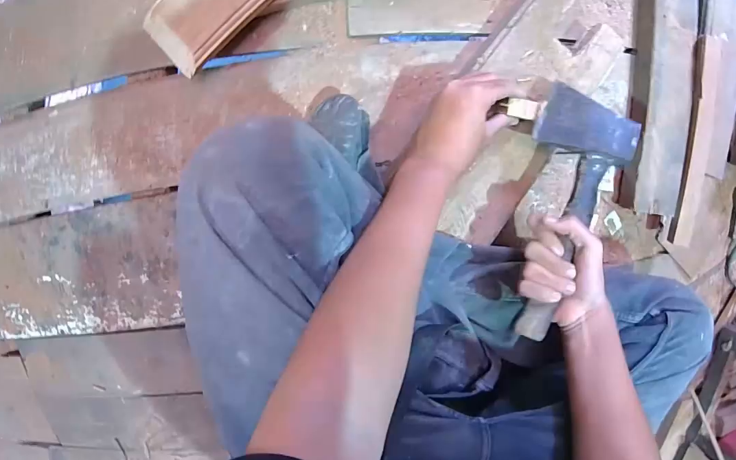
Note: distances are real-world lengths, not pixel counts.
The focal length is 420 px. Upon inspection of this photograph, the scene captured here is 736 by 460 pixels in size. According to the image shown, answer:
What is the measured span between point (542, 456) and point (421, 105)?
0.418 meters

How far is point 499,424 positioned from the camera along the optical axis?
14.62 inches

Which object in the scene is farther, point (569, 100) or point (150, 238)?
point (150, 238)

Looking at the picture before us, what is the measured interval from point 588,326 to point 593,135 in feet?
0.648

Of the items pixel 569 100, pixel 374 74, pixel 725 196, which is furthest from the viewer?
pixel 725 196

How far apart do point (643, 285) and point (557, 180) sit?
187 millimetres

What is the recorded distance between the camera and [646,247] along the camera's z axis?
0.574 metres

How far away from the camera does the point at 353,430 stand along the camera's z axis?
21.5cm

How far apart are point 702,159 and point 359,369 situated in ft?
1.913

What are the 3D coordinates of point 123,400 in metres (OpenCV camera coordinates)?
(-0.399, 0.257, 0.542)

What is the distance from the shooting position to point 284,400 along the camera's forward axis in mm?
214

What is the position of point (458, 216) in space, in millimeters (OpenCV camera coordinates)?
(102, -15, 469)

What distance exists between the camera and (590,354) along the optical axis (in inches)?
13.57

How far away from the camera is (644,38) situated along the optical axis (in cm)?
47.3

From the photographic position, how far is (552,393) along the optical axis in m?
0.449

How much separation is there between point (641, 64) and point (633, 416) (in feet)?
1.599

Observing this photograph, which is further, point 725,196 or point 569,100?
point 725,196

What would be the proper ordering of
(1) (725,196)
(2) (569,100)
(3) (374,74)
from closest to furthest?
(2) (569,100)
(3) (374,74)
(1) (725,196)

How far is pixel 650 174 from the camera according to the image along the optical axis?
0.490 m

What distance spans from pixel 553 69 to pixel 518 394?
0.398 m

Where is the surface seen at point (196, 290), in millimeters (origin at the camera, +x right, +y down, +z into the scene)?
(-127, 42, 286)

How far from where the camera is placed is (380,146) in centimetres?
49.1
